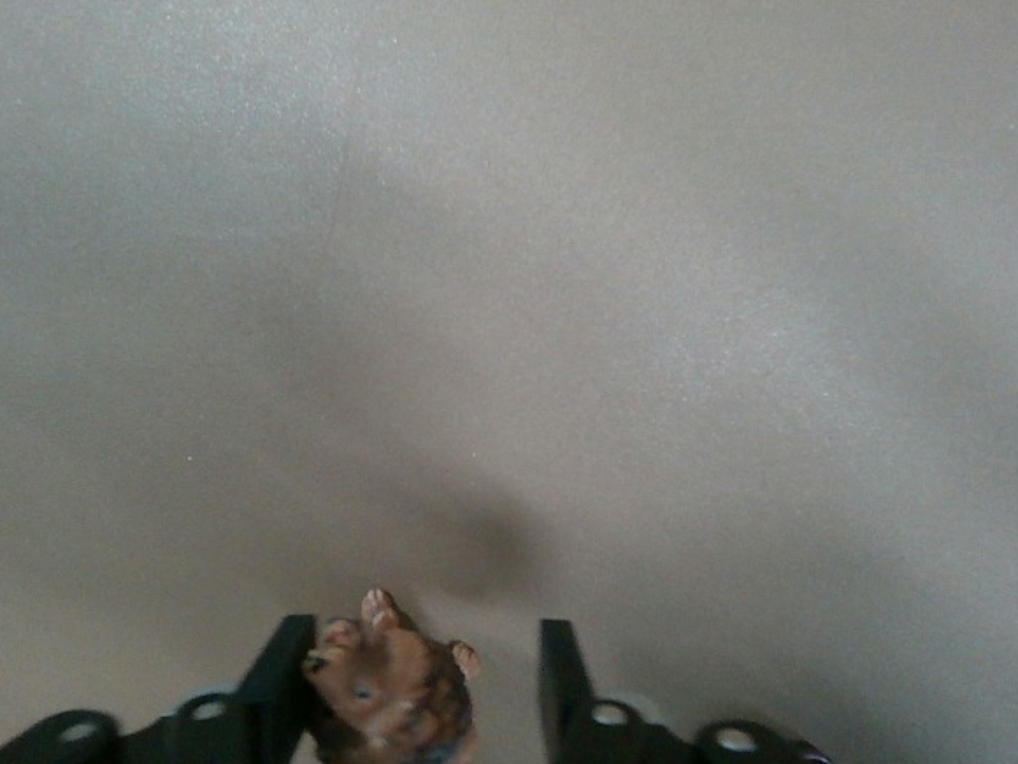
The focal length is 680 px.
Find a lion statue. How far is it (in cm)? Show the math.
Location: (390, 703)
Opposite edges: (318, 715), (473, 715)
Size in pixels = 473 - 318 = 155 px
Real size: about 3.4 cm
Distance from the camera = focal length * real size / size in pixels = 680 * 3.4 / 155 = 14.9 cm
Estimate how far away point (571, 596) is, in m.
0.192
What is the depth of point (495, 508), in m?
0.190
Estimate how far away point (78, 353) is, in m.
0.190
